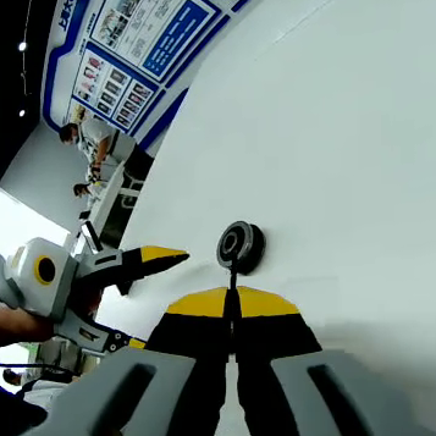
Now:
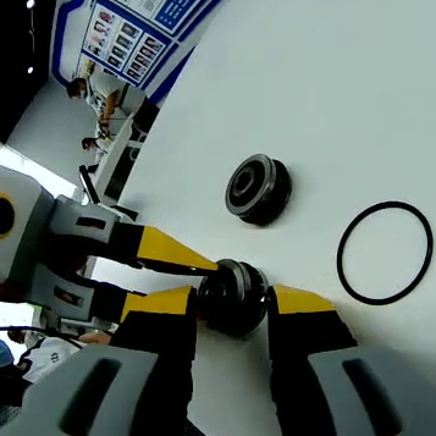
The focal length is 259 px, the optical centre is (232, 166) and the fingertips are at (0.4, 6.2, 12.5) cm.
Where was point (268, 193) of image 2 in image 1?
[247, 251]
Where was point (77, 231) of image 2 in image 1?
[95, 267]
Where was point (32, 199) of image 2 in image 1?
[64, 259]
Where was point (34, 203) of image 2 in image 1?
[66, 261]
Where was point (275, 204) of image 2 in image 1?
[253, 257]
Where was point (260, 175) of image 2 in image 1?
[241, 237]
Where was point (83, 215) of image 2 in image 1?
[98, 259]
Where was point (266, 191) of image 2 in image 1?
[246, 249]
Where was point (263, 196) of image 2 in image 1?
[244, 253]
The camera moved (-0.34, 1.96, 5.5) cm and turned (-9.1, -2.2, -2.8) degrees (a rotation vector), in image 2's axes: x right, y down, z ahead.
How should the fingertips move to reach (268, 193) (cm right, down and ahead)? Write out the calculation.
In image 1: (247, 251)
Lens distortion: small
Corrected for the turn = (247, 251) rotated by (9.1, 2.2, 2.8) degrees = (253, 208)
Shift in x = 253 - 268 = -15 px
Pixels from centre = 253 - 232 = 21 px
Depth = (focal length · move right - pixels from centre · move ahead) / shift = (259 · (-0.34) - 21 · 5.5) / (-15) = (-88.06 - 115.5) / (-15) = -203.56 / (-15) = 13.6 cm
Right of the camera = (x - centre x) · depth / focal length = (268 - 232) · 13.6 / 259 = 1.9 cm
Down from the camera = (y - centre y) · depth / focal length = (193 - 166) · 13.6 / 259 = 1.4 cm
Offset = (right, down, depth) - fingertips = (1.9, 1.4, 13.6) - (0.4, 6.2, 12.5) = (1.5, -4.8, 1.1) cm
Between the fingers? no
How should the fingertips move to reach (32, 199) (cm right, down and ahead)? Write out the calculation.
In image 1: (64, 259)
Lens distortion: too large to triangulate
Depth by eye ≈ 13.4 cm
Right of the camera ≈ -13.3 cm
Down from the camera ≈ 2.2 cm
Offset = (right, down, depth) - fingertips = (-13.3, 2.2, 13.4) - (0.4, 6.2, 12.5) = (-13.7, -4.0, 0.9) cm
Between the fingers? no
